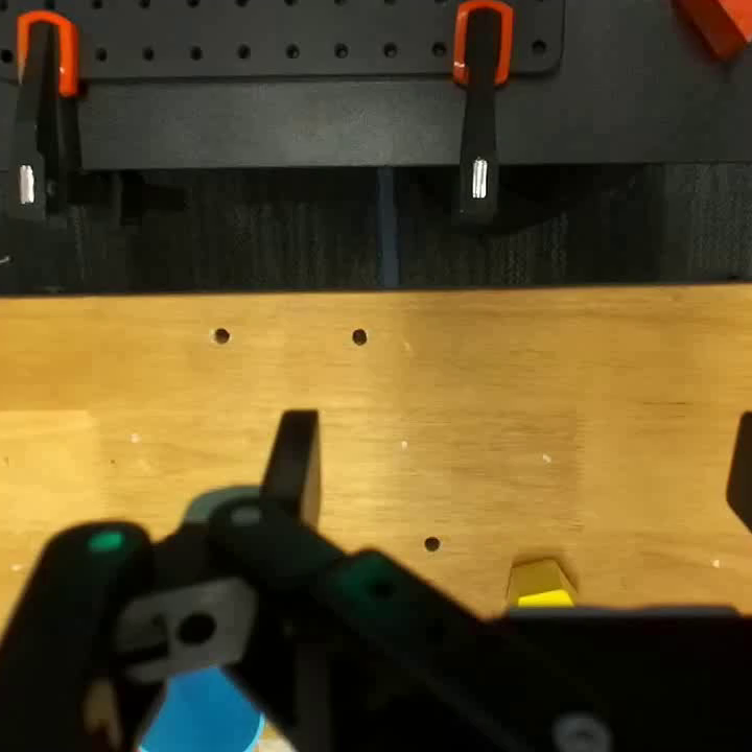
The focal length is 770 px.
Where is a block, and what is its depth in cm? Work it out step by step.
Location: (540, 585)
Opposite edges: (509, 583), (570, 583)
Span in the image = 570 − 509 = 61 px
Physical span ≈ 3.5 cm
Depth = focal length × physical span ÷ span in the image = 770 × 3.5 ÷ 61 = 44.2 cm
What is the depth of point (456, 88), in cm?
41.5
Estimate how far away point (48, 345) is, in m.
0.453
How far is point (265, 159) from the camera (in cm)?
42.8
